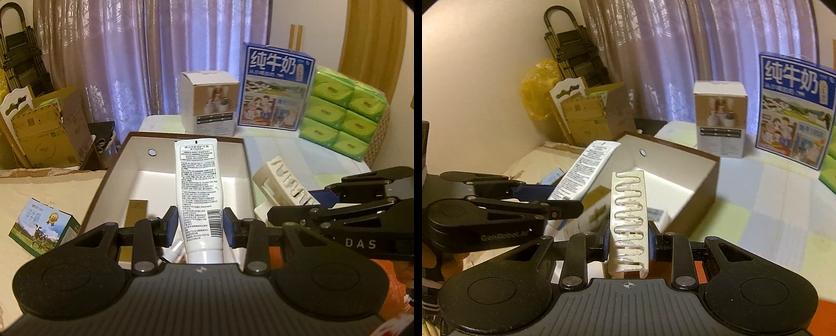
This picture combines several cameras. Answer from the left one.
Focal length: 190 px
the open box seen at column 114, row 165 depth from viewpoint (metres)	0.329
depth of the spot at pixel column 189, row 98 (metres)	0.497
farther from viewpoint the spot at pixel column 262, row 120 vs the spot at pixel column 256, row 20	spot at pixel column 256, row 20
